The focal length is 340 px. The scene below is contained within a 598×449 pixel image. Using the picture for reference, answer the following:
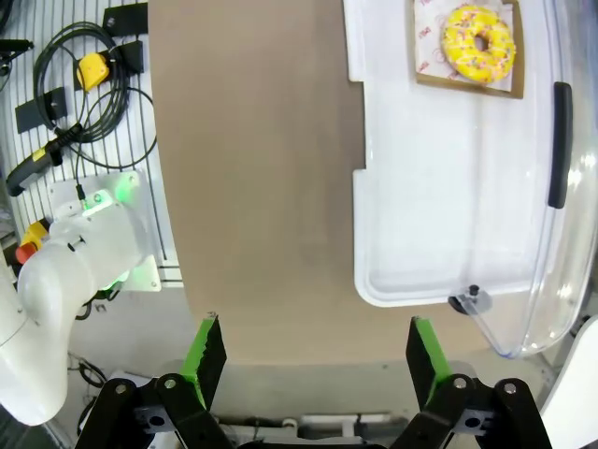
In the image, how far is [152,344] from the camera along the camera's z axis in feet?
5.467

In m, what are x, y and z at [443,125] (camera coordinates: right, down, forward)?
(0.171, -0.127, 0.366)

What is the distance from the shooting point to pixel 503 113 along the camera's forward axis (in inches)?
13.94

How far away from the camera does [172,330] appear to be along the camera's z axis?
162.3 centimetres

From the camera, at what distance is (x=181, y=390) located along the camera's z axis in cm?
9.0

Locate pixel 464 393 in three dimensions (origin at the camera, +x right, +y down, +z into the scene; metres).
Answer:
(0.049, 0.047, 0.084)

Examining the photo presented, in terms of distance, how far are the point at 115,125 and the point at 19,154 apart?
280 millimetres

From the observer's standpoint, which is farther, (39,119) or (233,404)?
(233,404)

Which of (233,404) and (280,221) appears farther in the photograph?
(233,404)

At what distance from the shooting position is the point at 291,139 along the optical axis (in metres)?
0.389

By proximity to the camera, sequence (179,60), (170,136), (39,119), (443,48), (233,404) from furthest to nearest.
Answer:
(233,404) > (39,119) > (170,136) > (179,60) > (443,48)

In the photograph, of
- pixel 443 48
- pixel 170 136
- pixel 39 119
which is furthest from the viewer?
pixel 39 119

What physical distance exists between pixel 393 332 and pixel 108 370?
200.0 cm

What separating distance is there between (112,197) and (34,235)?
8.77 inches

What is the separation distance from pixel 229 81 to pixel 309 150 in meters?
0.126

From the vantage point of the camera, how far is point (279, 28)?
34.1 centimetres

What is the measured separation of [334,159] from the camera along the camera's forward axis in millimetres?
394

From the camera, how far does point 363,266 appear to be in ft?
1.364

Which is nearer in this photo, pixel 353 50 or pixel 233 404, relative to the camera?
pixel 353 50

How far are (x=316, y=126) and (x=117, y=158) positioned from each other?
0.389 metres

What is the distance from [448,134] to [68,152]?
0.649 metres

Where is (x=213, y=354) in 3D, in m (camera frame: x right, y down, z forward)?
(-0.033, 0.047, 0.121)

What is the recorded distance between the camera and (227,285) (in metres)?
0.463
